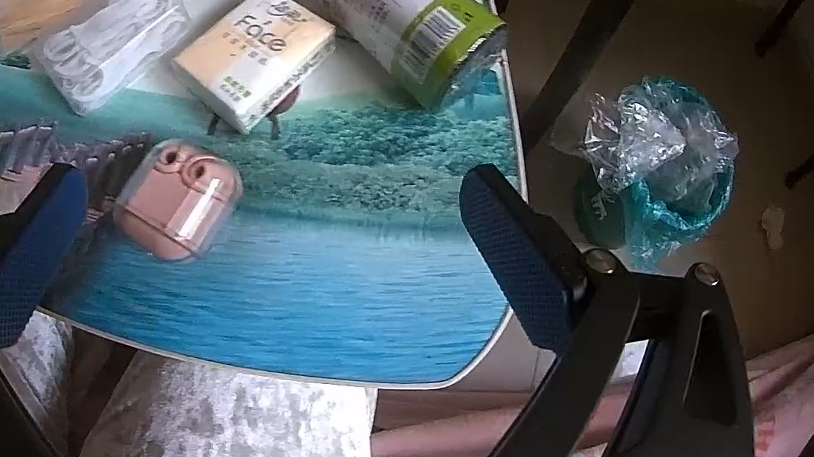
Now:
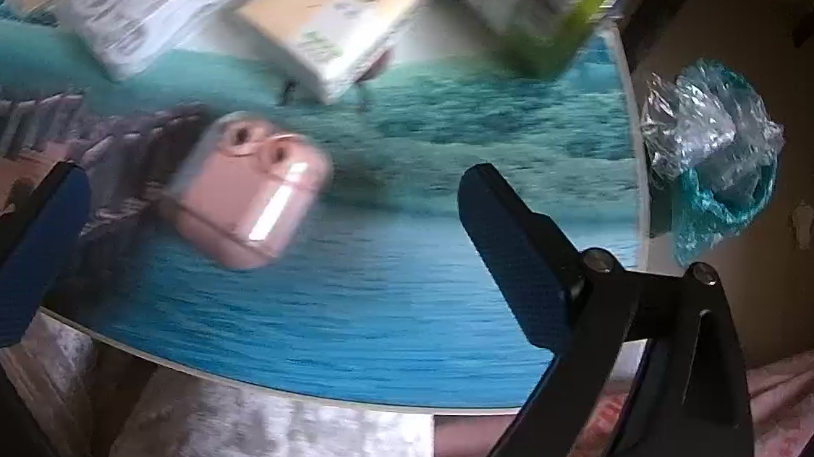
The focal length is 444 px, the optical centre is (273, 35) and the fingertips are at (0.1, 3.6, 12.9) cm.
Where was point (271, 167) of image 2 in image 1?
[194, 182]
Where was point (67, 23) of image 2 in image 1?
[39, 66]
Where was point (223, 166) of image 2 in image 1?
[157, 181]
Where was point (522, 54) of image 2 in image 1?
[408, 90]
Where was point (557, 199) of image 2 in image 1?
[439, 211]
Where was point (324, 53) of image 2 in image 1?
[237, 93]
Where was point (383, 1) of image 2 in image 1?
[288, 50]
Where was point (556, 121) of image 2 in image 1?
[441, 145]
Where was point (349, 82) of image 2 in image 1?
[259, 115]
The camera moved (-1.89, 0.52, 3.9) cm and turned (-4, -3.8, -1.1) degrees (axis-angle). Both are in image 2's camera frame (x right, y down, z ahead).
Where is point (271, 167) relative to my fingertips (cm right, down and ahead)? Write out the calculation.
In image 1: (194, 182)
Lens distortion: too large to triangulate
Estimated depth ~ 11.8 cm
Right of the camera = (x - centre x) * depth / focal length = (271 - 273) * 11.8 / 444 = -0.1 cm
Down from the camera = (y - centre y) * depth / focal length = (167 - 35) * 11.8 / 444 = 3.5 cm
Offset = (right, down, depth) - fingertips = (-0.1, 3.5, 11.8) - (0.1, 3.6, 12.9) = (-0.2, -0.1, -1.1) cm
Is that point where the fingertips would close? yes
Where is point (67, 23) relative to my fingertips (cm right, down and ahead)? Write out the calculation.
In image 1: (39, 66)
Lens distortion: too large to triangulate
Estimated depth ~ 20.8 cm
Right of the camera ~ -10.5 cm
Down from the camera ~ -0.6 cm
Offset = (right, down, depth) - fingertips = (-10.5, -0.6, 20.8) - (0.1, 3.6, 12.9) = (-10.6, -4.2, 7.9) cm
Is that point where the fingertips would close? no
